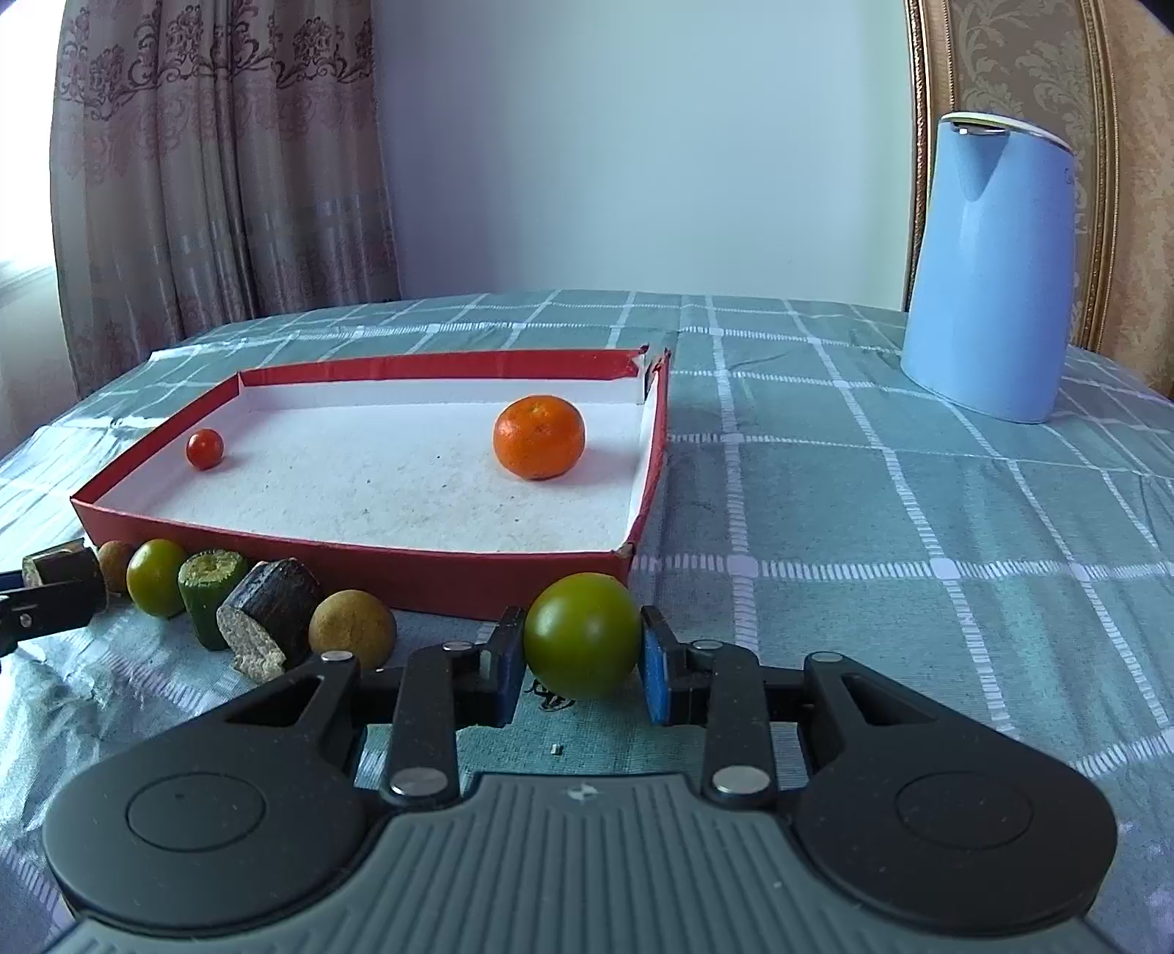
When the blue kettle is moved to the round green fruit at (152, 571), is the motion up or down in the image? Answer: Down.
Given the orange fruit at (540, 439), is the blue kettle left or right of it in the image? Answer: Right.
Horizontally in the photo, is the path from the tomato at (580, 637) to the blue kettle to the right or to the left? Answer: Right.
